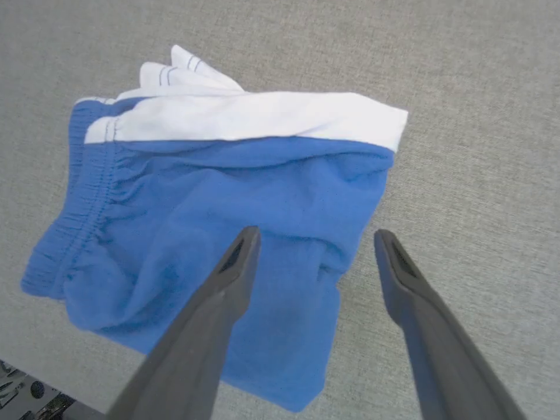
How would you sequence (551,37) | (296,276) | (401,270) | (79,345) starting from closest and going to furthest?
(401,270) < (296,276) < (551,37) < (79,345)

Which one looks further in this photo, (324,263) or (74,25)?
(74,25)

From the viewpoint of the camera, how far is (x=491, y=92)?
154mm

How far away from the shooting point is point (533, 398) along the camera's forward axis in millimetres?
137

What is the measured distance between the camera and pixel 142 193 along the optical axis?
15.2cm

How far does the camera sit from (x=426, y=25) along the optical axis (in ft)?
0.546

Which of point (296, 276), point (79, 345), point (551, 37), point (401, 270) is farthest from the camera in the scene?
point (79, 345)

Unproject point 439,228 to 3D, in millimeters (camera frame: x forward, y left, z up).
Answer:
(151, -88, -10)

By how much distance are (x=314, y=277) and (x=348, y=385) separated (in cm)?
7.3

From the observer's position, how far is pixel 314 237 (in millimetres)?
130

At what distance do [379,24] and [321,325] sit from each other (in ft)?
0.584

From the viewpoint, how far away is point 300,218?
131 mm

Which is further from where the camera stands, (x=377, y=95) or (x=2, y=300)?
(x=2, y=300)

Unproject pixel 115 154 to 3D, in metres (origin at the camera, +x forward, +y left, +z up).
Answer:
(0.149, 0.081, 0.027)

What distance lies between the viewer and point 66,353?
0.200 metres

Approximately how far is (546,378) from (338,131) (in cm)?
17.0

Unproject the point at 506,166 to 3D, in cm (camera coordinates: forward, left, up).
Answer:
(14.7, -12.5, 2.4)

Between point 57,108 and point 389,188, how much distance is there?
224 mm

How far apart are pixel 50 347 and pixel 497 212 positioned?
0.292 meters

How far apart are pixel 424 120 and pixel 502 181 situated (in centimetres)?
5.4

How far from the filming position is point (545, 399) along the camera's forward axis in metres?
0.136

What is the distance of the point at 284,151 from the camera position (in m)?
0.137

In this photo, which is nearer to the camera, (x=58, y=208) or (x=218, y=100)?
(x=218, y=100)
